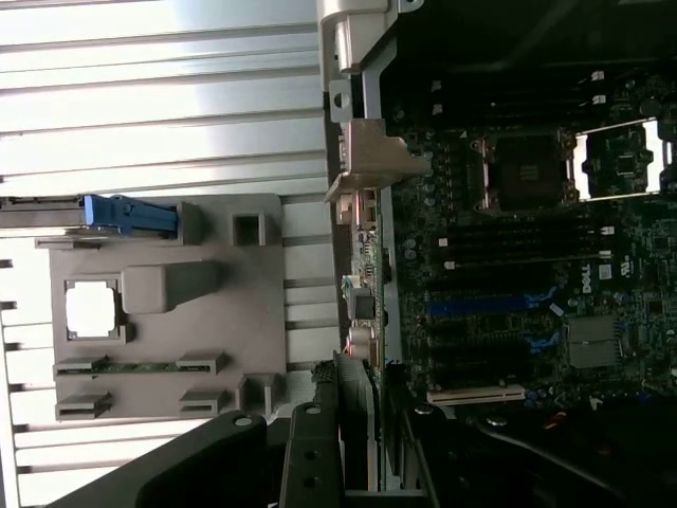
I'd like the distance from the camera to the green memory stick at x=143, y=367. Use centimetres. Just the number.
37.5
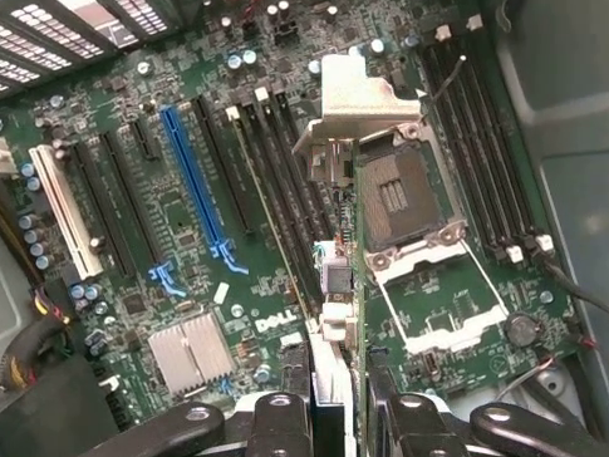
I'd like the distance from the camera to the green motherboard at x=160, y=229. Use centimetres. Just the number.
31.8
